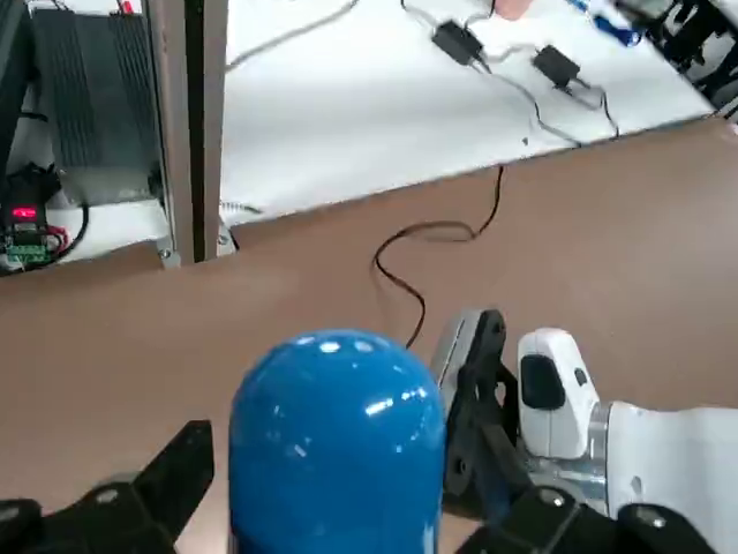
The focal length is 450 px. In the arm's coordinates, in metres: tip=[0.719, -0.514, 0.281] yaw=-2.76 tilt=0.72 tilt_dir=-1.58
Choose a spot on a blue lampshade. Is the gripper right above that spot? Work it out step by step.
Blue lampshade: pixel (336, 451)
Where the gripper would land: (347, 428)
Error right in the image ~ -0.014 m
Error up in the image ~ -0.015 m
Image right, in the arm's axes = (cos(yaw), sin(yaw)) = (cos(-2.76), sin(-2.76)) = (-0.928, -0.372)
Image up, in the arm's axes = (-sin(yaw), cos(yaw)) = (0.372, -0.928)
Move = error right * image right + error up * image up = -0.014 * (-0.928, -0.372) + (-0.015) * (0.372, -0.928) = (0.007, 0.019) m
Target = tip + move = (0.719, -0.514) + (0.007, 0.019) = (0.726, -0.495) m
Distance to move = sqrt(0.007**2 + 0.019**2) = 0.02025 m
Lined up (within 0.02 m)? 0.02025 >= 0.02, so no
